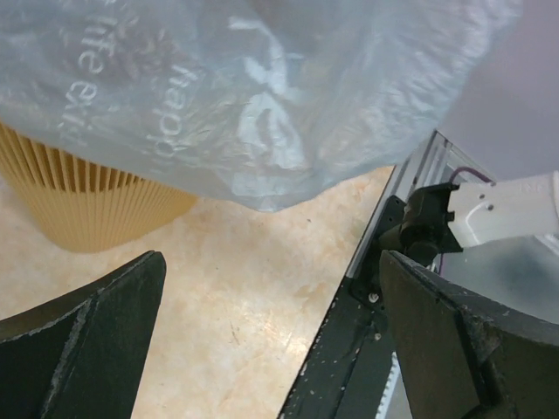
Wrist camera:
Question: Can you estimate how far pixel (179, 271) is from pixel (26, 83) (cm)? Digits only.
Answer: 34.0

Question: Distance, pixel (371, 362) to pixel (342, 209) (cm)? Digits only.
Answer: 22.4

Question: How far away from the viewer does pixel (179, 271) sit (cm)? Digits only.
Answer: 45.2

